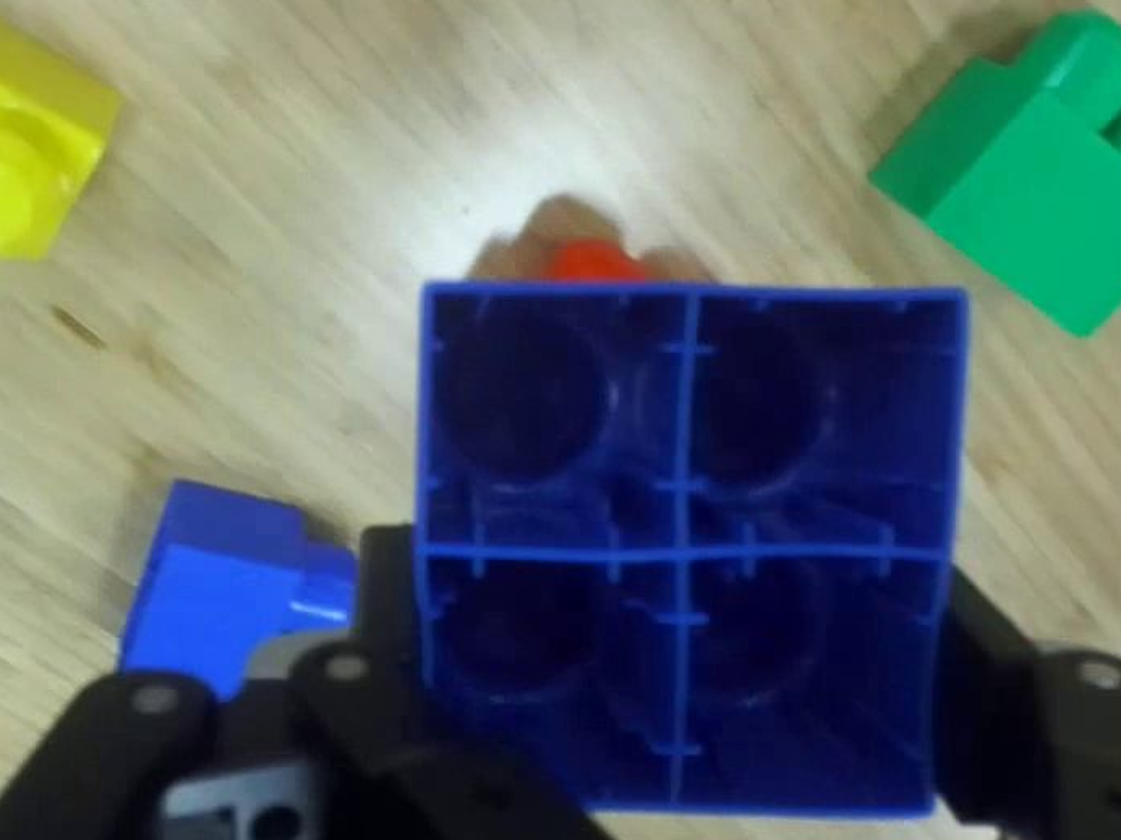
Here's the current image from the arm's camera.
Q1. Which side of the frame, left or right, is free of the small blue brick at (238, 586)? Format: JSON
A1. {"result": "right"}

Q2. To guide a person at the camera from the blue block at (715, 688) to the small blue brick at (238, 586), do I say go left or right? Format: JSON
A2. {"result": "left"}

